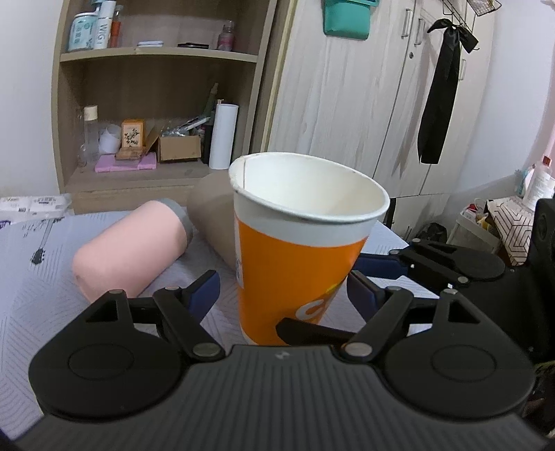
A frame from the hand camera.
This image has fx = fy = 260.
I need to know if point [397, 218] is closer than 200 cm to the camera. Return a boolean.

true

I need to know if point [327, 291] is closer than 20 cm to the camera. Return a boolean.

true

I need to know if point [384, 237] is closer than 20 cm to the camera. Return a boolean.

false

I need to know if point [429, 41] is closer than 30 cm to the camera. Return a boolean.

false

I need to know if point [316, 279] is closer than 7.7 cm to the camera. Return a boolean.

false

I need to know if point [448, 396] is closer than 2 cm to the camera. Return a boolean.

false

